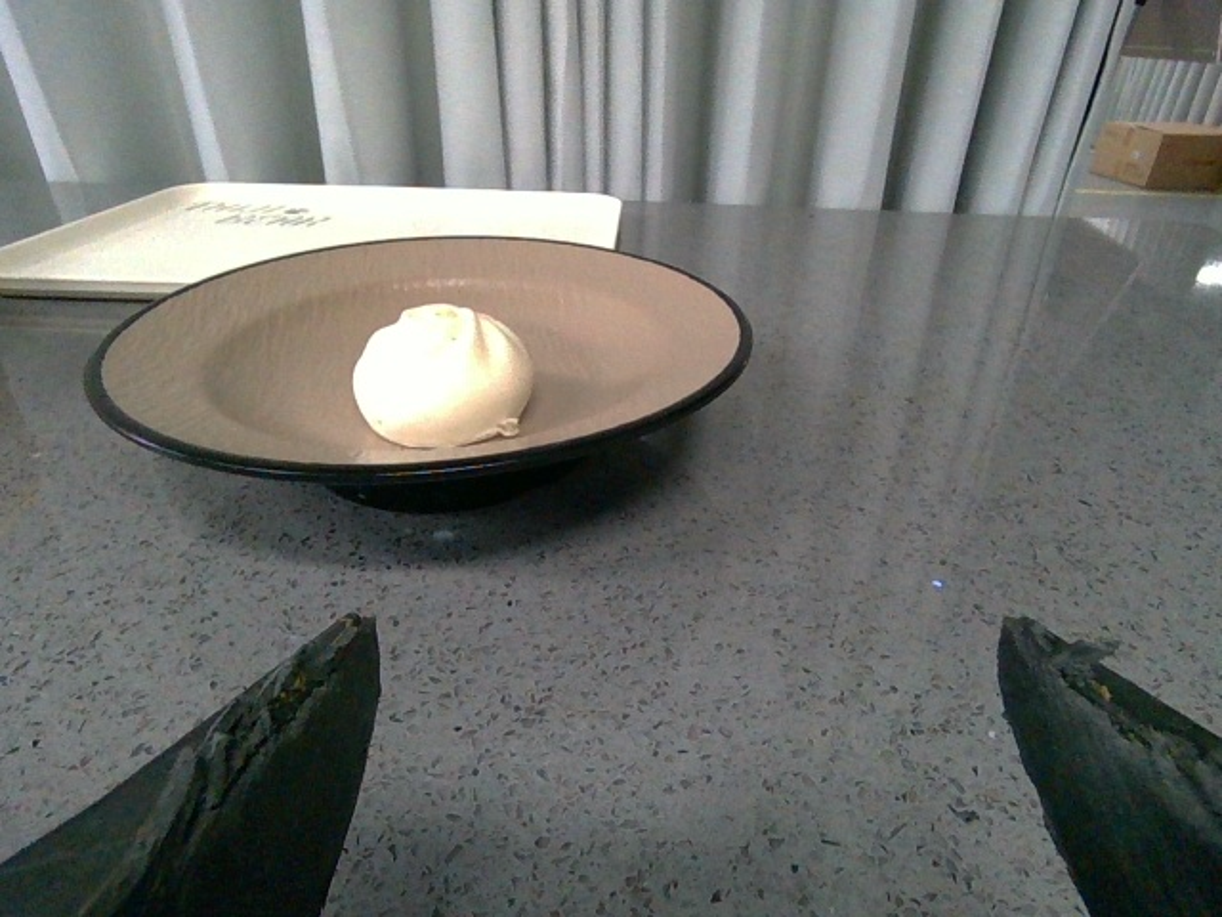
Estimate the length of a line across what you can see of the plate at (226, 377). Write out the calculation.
Actual size: about 20.1 cm
Edges: (86, 369), (741, 369)
Apparent size = 741 - 86 = 655 px
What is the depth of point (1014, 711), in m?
0.097
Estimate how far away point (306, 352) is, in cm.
29.8
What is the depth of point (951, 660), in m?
0.199
